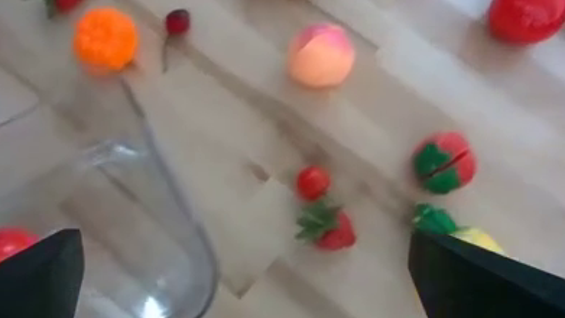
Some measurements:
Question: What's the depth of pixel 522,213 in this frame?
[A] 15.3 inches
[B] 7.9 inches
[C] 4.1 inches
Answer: A

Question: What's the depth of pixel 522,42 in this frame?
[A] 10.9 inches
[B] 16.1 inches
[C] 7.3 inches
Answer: B

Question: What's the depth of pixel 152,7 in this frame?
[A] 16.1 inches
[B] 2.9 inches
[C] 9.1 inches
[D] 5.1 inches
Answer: A

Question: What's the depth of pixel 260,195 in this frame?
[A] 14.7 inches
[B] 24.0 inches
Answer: A

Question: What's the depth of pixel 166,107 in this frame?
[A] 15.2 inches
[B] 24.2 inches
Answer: A

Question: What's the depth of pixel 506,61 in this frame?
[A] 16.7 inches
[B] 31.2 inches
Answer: A

